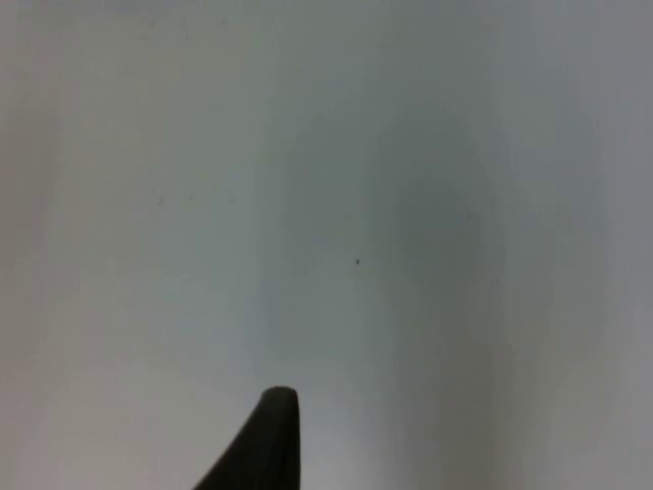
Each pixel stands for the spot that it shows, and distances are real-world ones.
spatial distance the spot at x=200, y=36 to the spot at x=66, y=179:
4 in
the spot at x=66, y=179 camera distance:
14 in
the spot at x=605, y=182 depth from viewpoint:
13 in
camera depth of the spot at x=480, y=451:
12 in
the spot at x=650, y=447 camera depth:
12 in
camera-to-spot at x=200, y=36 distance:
14 in
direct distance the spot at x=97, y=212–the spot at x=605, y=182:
11 in
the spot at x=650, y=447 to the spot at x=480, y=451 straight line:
3 in
